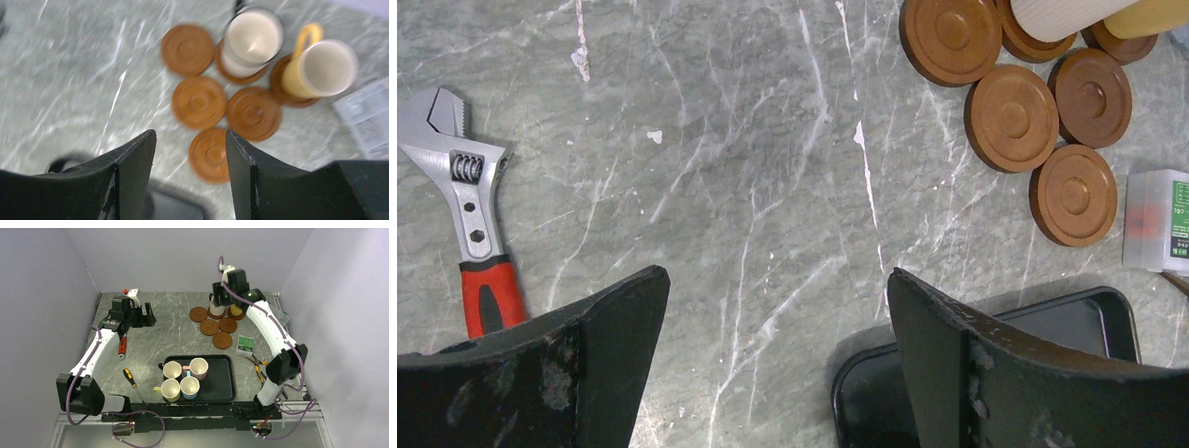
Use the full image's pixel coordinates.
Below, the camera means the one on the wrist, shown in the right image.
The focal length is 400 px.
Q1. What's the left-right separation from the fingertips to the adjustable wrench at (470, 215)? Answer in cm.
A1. Just about 22.1 centimetres left.

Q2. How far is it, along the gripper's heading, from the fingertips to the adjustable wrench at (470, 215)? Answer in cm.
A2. About 10.0 centimetres, forward only.

